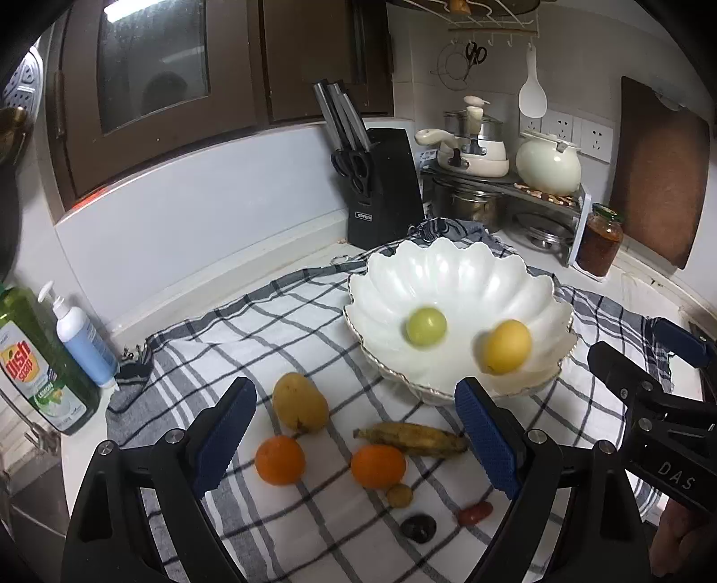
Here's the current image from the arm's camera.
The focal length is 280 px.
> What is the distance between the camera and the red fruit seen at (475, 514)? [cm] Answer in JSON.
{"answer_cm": 16.1}
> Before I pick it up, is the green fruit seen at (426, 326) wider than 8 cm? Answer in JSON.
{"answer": false}
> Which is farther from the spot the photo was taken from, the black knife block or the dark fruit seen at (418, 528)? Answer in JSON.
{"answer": "black knife block"}
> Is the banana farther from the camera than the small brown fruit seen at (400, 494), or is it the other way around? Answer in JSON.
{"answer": "banana"}
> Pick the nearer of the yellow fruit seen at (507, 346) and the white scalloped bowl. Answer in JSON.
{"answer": "yellow fruit"}
